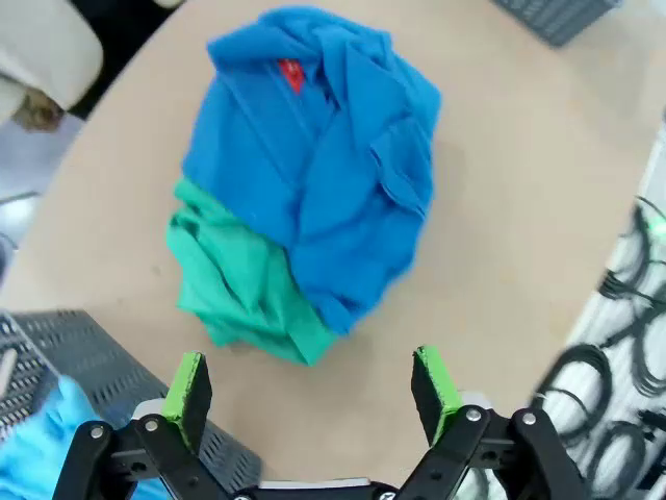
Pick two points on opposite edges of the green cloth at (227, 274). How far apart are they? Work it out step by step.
Actual span: about 17.9 cm
Endpoints: (172, 219), (314, 362)
Span in the image = sqrt((314 - 172)^2 + (362 - 219)^2) = 202 px
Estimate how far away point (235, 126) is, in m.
0.278
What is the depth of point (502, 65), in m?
0.359
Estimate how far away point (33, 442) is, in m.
0.192
